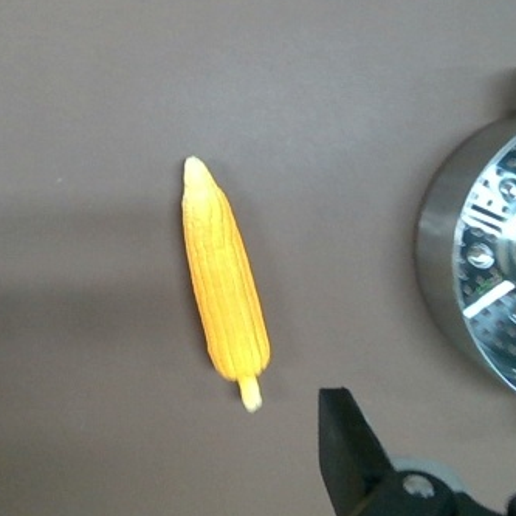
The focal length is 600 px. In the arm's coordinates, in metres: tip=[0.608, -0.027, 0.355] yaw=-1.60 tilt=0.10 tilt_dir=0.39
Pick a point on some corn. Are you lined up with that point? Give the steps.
Corn: pixel (225, 288)
Where the gripper would land: (183, 240)
Offset right in the picture ≈ 0.034 m
Offset up in the picture ≈ -0.034 m
Picture right, in the arm's axes = (cos(yaw), sin(yaw)) = (cos(-1.60), sin(-1.60)) = (-0.029, -1.000)
Picture up, in the arm's axes = (-sin(yaw), cos(yaw)) = (1.000, -0.029)
Move = offset right × picture right + offset up × picture up = 0.034 × (-0.029, -1.000) + (-0.034) × (1.000, -0.029) = (-0.035, -0.033) m
Goal = tip + move = (0.608, -0.027) + (-0.035, -0.033) = (0.573, -0.060) m
Distance to move = √((-0.035)² + (-0.033)²) = 0.048 m
Lined up (within 0.02 m)? 0.048 ≥ 0.02, so no
